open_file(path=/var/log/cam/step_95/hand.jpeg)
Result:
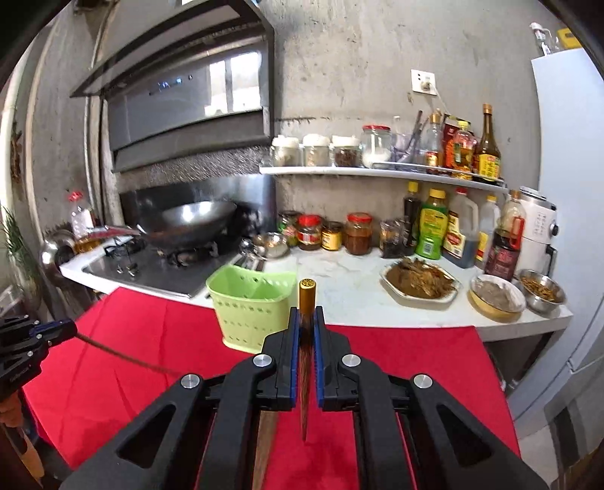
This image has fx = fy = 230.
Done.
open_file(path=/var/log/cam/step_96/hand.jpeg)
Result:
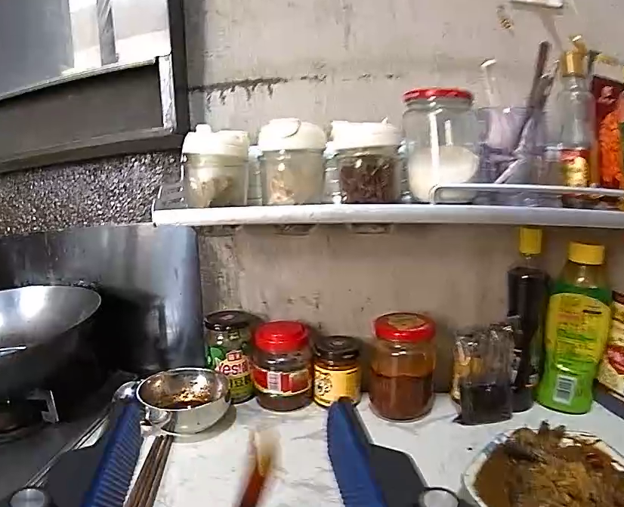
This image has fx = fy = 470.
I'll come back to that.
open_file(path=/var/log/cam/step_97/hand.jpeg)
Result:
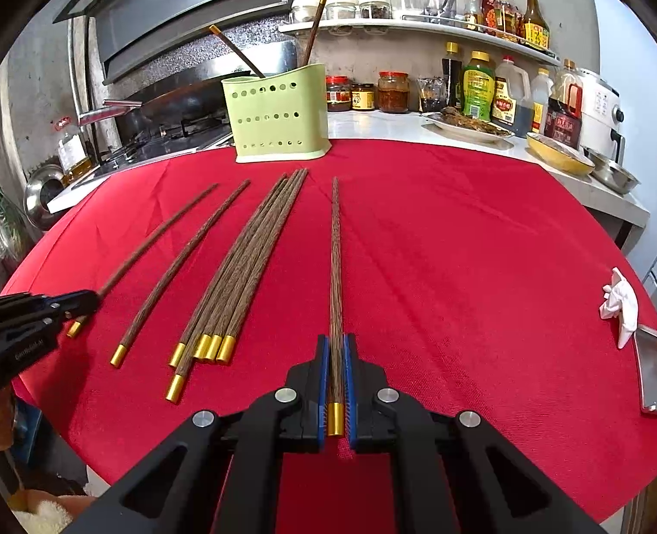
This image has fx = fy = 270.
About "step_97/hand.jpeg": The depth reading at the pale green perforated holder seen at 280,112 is 0.31 m.
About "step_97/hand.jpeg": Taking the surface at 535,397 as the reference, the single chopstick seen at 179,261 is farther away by 0.10 m.
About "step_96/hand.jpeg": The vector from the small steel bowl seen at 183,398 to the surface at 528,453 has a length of 0.44 m.
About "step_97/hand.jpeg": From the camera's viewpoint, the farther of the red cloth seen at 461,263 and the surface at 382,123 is the surface at 382,123.
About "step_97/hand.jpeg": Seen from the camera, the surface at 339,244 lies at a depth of 0.20 m.
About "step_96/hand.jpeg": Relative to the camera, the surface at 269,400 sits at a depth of 0.62 m.
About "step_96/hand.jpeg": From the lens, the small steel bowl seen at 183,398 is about 0.58 m away.
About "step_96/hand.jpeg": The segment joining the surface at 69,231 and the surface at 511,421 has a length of 0.74 m.
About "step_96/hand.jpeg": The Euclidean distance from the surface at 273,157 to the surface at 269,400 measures 0.33 m.
